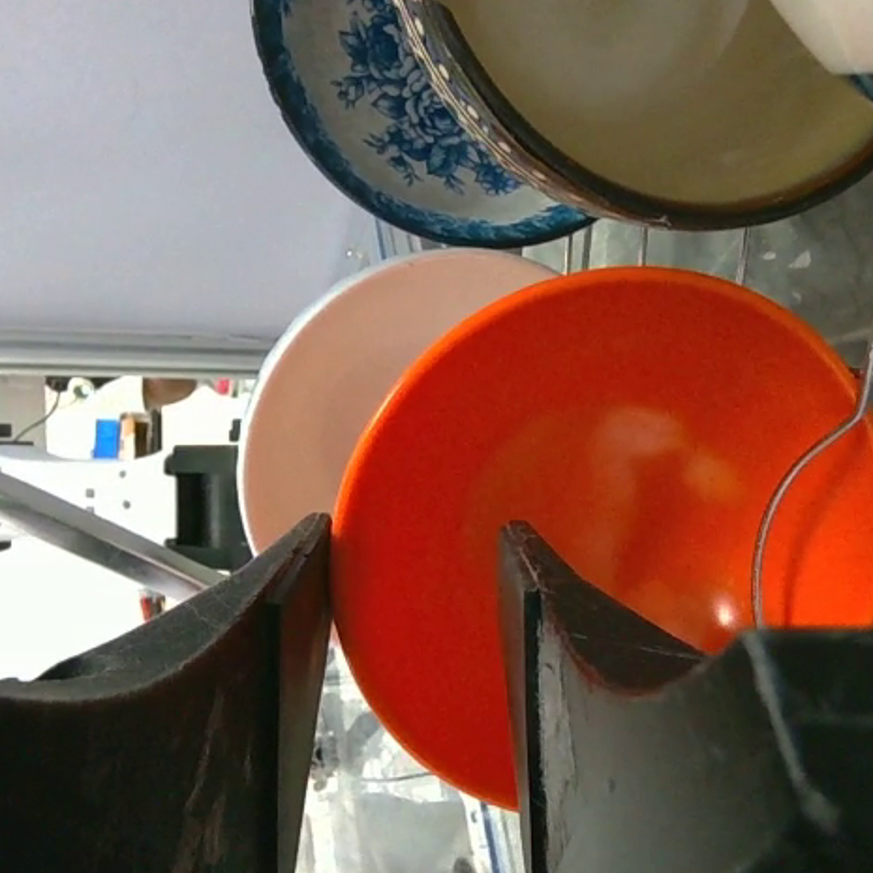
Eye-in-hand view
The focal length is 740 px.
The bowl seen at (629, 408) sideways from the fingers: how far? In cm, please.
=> right by 3.9
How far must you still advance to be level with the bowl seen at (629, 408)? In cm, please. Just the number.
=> 1.6
